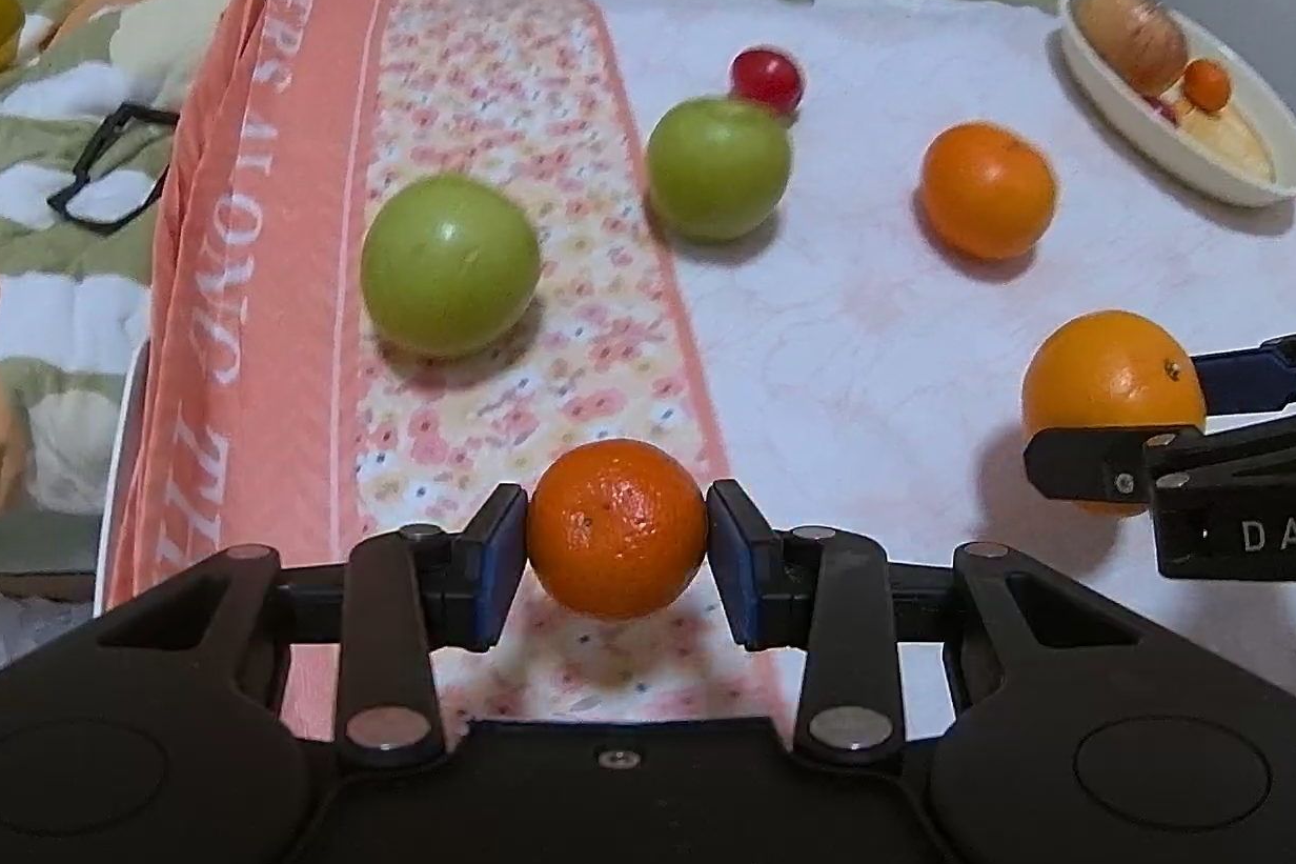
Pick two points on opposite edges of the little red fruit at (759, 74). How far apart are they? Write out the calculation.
Real size ≈ 3.2 cm
Opposite edges: (732, 64), (803, 91)
Size in the image = sqrt((803 - 732)^2 + (91 - 64)^2) = 76 px
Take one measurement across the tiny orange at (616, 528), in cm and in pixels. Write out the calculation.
Real size ≈ 3.5 cm
Opposite edges: (616, 439), (616, 620)
Size in the image = 620 - 439 = 181 px
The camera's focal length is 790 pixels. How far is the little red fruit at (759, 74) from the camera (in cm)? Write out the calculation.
Distance = focal length * real size / size in the image = 790 * 3.2 / 76 = 33.3 cm
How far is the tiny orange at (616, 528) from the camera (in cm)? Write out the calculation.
Distance = focal length * real size / size in the image = 790 * 3.5 / 181 = 15.3 cm
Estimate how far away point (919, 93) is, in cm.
35.9
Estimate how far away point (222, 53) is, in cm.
29.3
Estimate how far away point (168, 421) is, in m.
0.189
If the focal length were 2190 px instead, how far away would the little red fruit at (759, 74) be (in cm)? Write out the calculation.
Distance = focal length * real size / size in the image = 2190 * 3.2 / 76 = 92.2 cm
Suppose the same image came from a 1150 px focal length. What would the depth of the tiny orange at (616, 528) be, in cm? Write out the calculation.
Distance = focal length * real size / size in the image = 1150 * 3.5 / 181 = 22.2 cm
